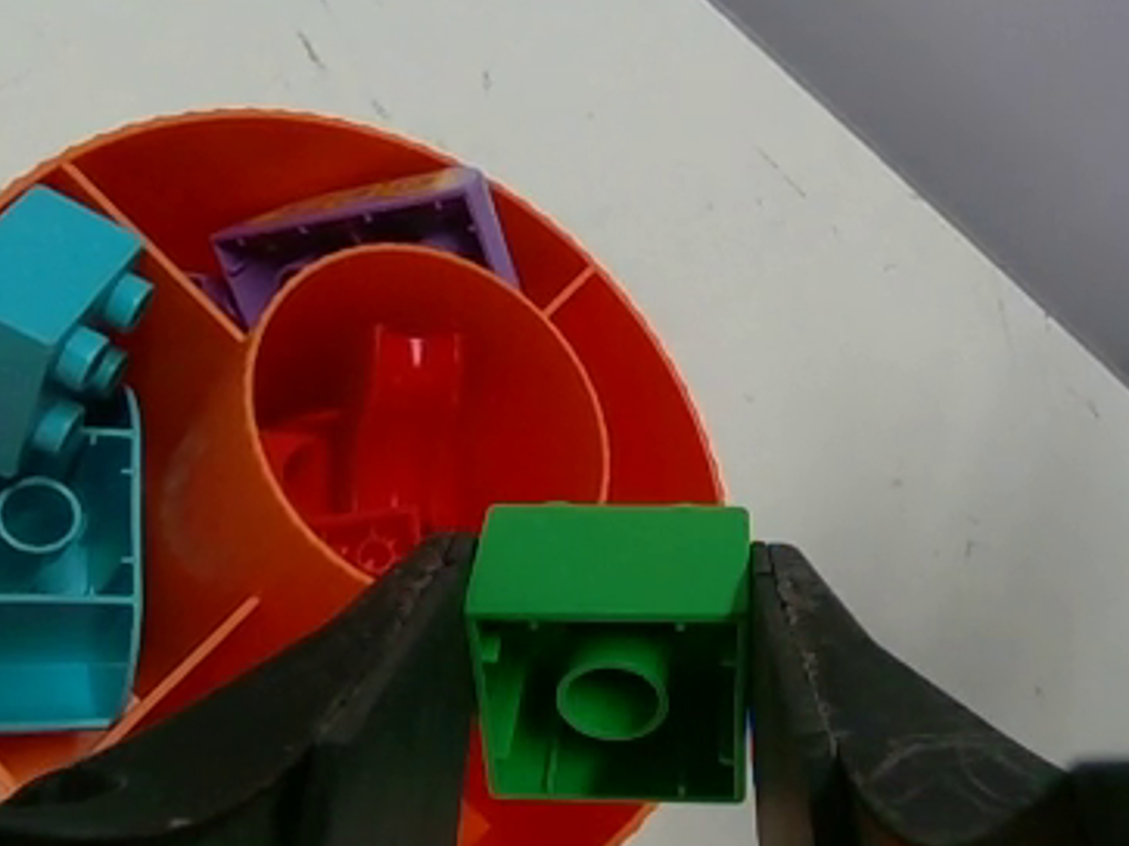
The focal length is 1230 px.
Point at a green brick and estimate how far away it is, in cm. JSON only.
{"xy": [608, 614], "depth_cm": 12.9}
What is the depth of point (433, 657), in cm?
11.5
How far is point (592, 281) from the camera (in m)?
0.258
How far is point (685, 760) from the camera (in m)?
0.144
